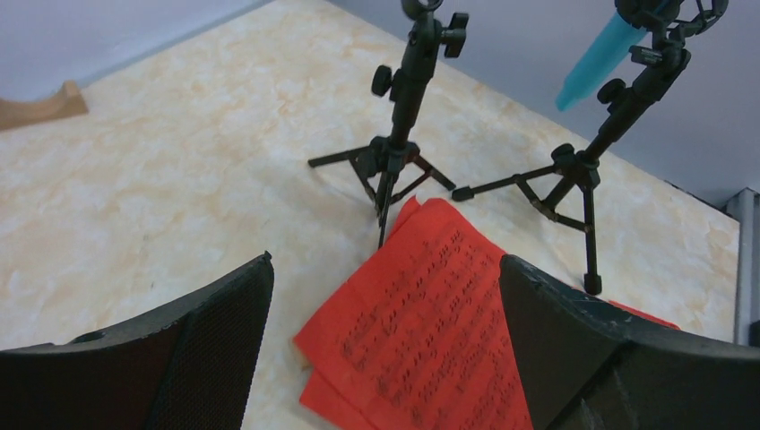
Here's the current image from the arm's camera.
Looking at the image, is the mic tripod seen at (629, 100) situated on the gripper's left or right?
right
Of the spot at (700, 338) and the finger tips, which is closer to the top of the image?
the finger tips
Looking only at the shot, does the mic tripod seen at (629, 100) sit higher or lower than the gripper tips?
higher
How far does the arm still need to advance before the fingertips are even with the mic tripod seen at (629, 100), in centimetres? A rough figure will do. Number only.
18
